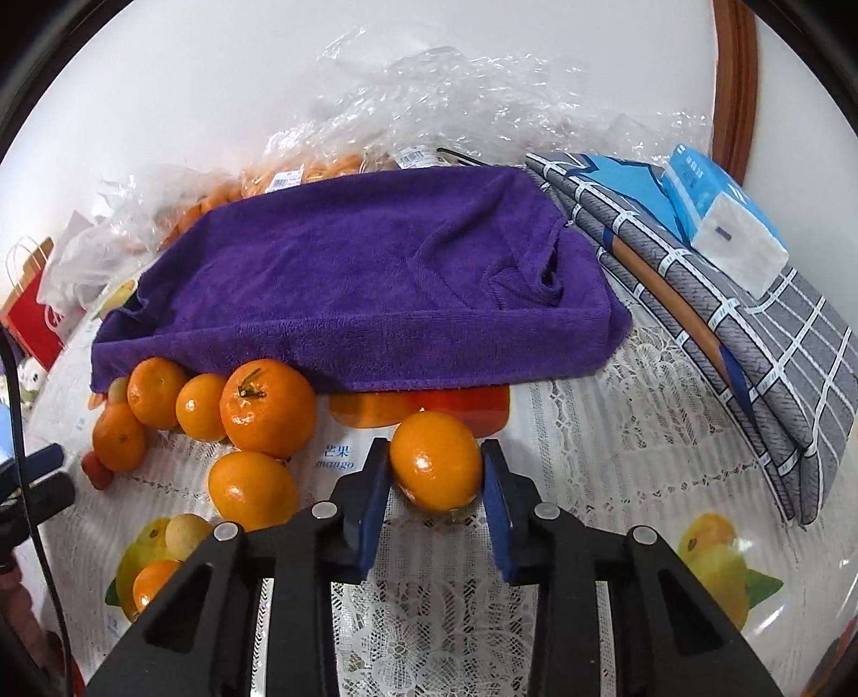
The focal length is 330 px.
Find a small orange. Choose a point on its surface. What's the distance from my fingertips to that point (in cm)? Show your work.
Where the fingertips would meet: pixel (438, 455), depth: about 12.9 cm
Small orange: pixel (436, 460), depth: about 10.1 cm
Ahead = object depth - fingertip depth = 10.1 - 12.9 = -2.8 cm
Right of the fingertips: about -0.1 cm
Down from the fingertips: about -0.6 cm
Straight-line distance = sqrt(ahead^2 + right^2 + down^2) = sqrt((-2.8)^2 + (-0.1)^2 + (-0.6)^2) = 2.9 cm
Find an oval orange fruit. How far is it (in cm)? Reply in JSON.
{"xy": [251, 490], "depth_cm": 9.6}
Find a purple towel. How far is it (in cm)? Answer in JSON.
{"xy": [442, 276], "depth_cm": 19.3}
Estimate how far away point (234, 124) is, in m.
0.322
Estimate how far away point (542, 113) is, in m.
0.302
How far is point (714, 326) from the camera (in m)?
0.123
